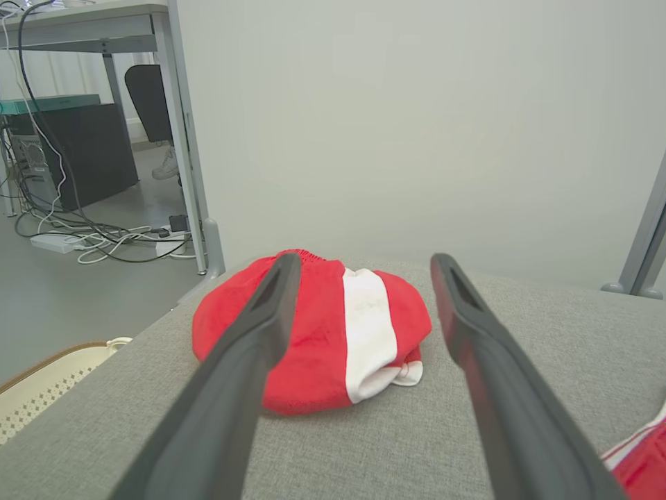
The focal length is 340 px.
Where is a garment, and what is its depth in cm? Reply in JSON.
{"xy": [362, 321], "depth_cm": 26.5}
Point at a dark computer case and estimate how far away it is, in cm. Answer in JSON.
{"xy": [87, 129], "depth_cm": 149.6}
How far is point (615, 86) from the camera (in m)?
0.541
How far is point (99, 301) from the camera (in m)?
0.940
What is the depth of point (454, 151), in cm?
65.2
